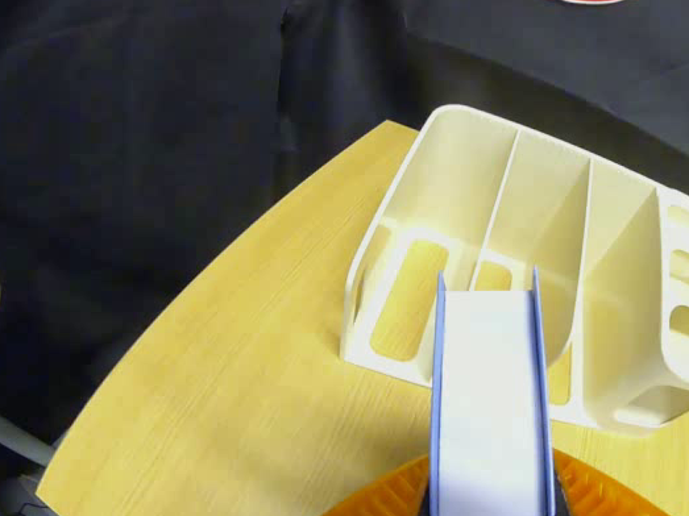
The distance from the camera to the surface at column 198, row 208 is 32.2 inches.
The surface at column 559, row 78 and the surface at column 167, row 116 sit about 25.1 inches from each other.
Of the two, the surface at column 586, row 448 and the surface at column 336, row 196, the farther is the surface at column 336, row 196.
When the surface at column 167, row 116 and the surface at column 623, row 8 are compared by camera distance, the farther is the surface at column 167, row 116.
